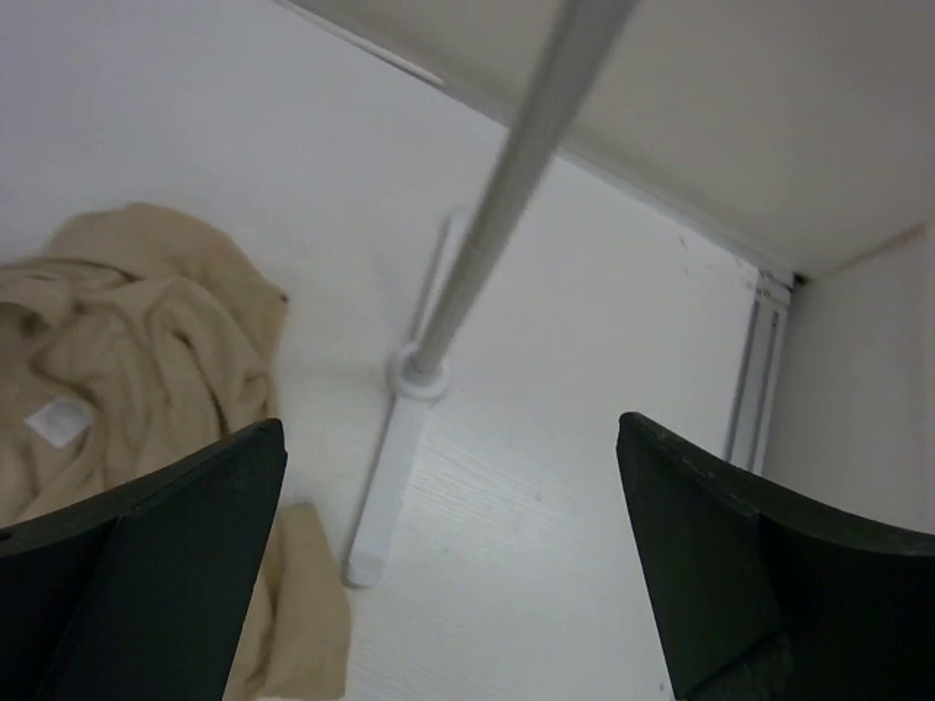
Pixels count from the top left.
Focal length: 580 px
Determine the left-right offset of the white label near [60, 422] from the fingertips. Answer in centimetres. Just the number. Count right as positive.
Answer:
-30.1
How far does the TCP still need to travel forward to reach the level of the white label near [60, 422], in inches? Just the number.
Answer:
6.1
